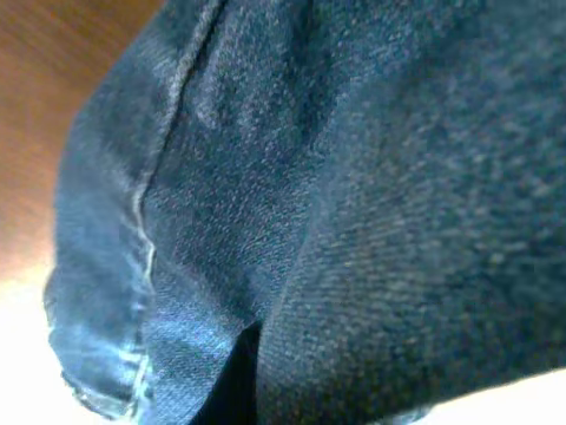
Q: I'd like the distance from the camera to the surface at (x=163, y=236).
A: about 24.0 cm
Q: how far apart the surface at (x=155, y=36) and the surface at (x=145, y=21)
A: about 1.1 cm
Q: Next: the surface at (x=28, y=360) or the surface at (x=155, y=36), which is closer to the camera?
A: the surface at (x=155, y=36)
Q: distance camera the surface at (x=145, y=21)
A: about 22.1 cm
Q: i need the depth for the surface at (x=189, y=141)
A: about 22.6 cm
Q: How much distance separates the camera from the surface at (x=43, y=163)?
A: about 26.4 cm
